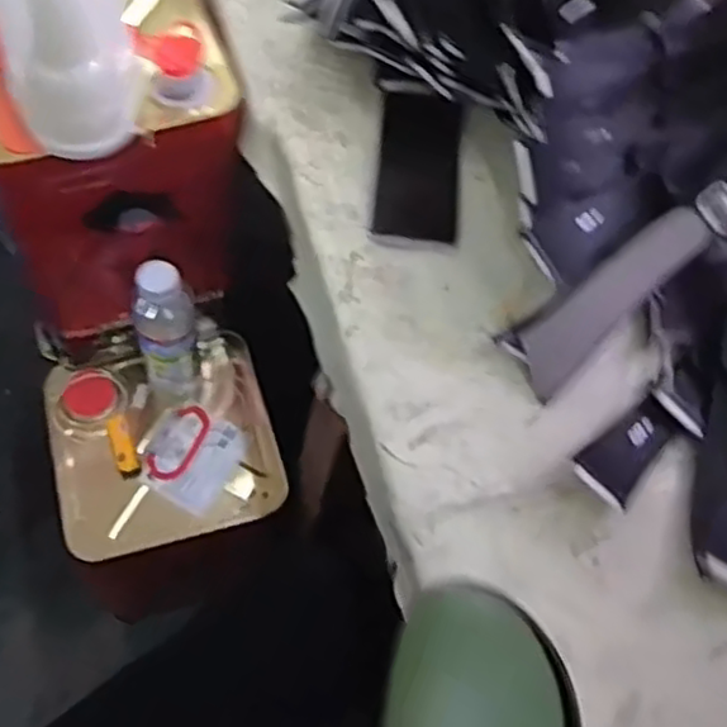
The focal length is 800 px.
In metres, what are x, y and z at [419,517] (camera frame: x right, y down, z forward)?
(0.037, 0.102, 0.548)

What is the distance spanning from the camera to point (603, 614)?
1.702 feet

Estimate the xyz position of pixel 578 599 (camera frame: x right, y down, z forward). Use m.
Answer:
(0.134, 0.146, 0.520)

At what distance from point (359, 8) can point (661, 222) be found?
1.038 feet

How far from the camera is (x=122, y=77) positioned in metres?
0.638

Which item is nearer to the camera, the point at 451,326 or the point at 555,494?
the point at 555,494

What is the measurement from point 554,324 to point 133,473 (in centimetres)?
51.4

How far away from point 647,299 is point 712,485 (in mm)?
142

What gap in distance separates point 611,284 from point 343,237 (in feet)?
0.693

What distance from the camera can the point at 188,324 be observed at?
2.719ft

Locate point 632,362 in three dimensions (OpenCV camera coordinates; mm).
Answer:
(198, -2, 599)

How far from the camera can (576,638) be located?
0.507m

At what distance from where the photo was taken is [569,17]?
640 mm

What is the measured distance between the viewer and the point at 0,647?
3.705 ft

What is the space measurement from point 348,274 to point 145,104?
25.0 centimetres

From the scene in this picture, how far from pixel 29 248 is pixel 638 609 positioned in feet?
2.068

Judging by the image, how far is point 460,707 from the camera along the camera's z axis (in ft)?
1.301

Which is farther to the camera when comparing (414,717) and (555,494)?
(555,494)

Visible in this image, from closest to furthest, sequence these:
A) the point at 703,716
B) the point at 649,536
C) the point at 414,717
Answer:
the point at 414,717 → the point at 703,716 → the point at 649,536

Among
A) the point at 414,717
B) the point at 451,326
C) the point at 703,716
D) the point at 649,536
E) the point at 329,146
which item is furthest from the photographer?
the point at 329,146

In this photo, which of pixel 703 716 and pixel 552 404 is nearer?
pixel 703 716

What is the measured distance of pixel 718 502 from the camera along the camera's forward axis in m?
0.569

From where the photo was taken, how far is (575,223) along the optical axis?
1.971ft
